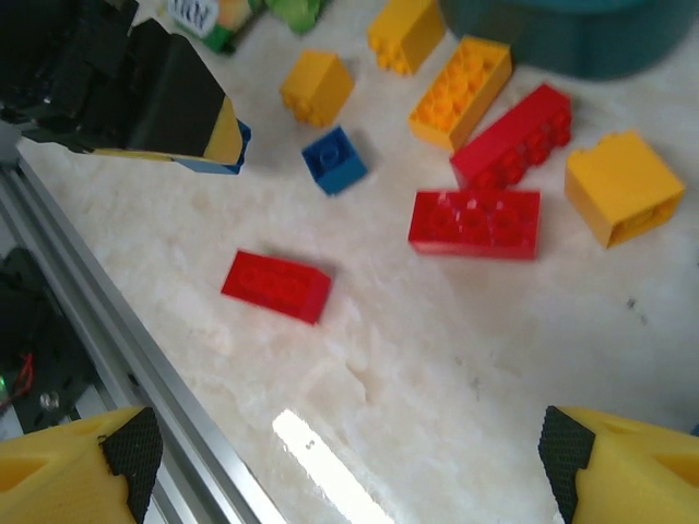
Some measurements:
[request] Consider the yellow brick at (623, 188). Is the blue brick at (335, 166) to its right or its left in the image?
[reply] left
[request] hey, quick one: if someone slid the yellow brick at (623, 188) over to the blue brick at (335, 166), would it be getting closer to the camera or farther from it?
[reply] farther
